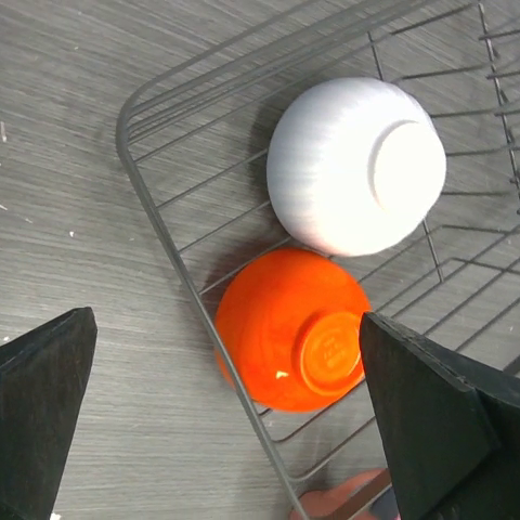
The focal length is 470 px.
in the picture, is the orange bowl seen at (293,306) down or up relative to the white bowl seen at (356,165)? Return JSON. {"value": "down"}
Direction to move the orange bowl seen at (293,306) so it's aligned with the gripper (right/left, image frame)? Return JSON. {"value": "left"}
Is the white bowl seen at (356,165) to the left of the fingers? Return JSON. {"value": false}
